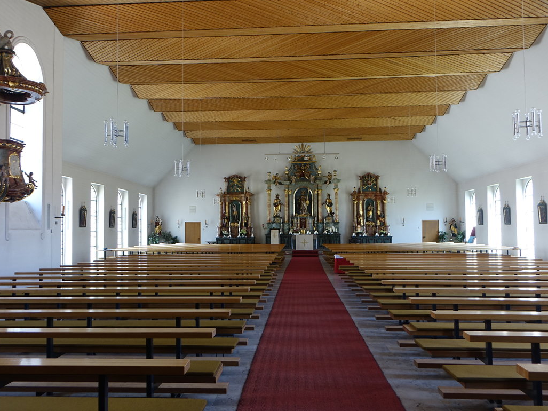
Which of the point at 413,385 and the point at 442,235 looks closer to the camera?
the point at 413,385

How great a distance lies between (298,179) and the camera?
75.3 feet

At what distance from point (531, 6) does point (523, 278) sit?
5938mm

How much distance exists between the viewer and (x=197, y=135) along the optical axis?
70.3ft

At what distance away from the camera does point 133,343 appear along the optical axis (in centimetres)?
352

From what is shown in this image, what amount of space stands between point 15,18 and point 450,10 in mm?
8107

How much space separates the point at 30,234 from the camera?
890cm

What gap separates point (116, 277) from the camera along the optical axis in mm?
6588

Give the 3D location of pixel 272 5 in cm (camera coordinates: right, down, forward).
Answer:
(-2, -390, 969)

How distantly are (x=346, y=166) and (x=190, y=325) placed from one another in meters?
19.5

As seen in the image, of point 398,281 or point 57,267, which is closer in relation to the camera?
point 398,281

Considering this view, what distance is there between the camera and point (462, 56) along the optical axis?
12.9 metres

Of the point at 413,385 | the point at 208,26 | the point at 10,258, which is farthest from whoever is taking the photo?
the point at 208,26

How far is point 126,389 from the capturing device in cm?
304

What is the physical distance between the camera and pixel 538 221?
14838mm

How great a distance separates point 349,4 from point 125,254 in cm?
1175

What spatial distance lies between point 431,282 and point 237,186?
1776 cm

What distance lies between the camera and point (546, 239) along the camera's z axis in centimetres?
1434

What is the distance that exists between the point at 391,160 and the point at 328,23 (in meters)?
13.8

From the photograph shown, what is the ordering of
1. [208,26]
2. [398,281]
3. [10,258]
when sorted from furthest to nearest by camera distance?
[208,26]
[10,258]
[398,281]

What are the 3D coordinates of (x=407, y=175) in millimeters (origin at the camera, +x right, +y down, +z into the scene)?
(6113, -1360, 23054)

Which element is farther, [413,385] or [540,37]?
[540,37]

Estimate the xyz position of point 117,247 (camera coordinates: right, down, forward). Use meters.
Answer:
(-5.82, 1.55, 18.36)
